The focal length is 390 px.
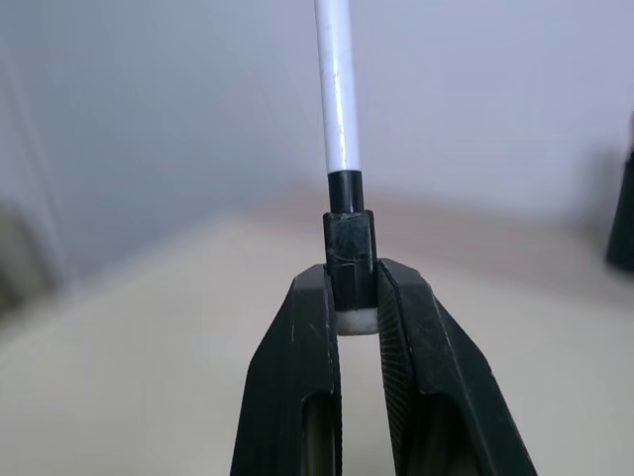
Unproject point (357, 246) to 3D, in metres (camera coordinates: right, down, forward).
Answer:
(0.010, 0.002, 0.096)

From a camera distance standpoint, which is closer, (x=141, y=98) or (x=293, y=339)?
(x=293, y=339)

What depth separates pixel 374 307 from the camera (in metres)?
0.095

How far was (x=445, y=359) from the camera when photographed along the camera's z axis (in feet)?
0.205

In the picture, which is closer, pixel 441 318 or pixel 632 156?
pixel 441 318

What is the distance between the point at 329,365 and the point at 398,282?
27 millimetres

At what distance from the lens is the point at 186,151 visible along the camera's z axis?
2.583ft

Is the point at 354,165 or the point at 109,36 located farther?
the point at 109,36

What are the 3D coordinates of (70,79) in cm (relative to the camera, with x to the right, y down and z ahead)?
(-54.1, -35.3, 84.8)

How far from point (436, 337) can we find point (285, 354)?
2.6 centimetres

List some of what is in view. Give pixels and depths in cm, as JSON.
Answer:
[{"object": "white marker", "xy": [338, 98], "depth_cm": 10.0}]

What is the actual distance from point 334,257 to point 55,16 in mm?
1004

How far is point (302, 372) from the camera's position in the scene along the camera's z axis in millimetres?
62

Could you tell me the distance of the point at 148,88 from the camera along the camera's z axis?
0.770 meters

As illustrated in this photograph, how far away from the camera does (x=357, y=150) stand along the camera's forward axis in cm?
10.1

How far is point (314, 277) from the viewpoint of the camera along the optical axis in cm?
9.0

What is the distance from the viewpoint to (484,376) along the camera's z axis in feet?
0.201
